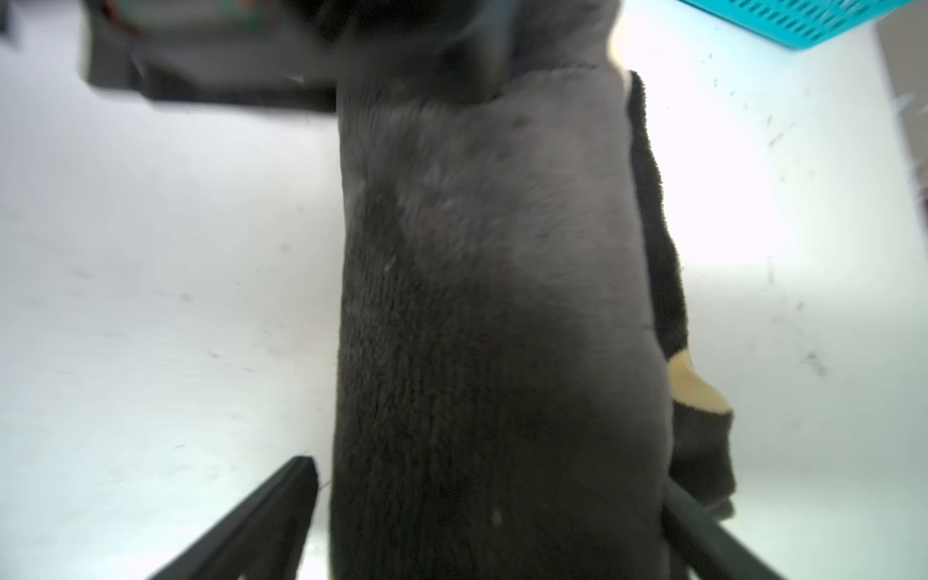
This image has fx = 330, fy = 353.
(1) How far are the pincers' tips from the basket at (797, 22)? Roughly is fine.
Solution: 416 mm
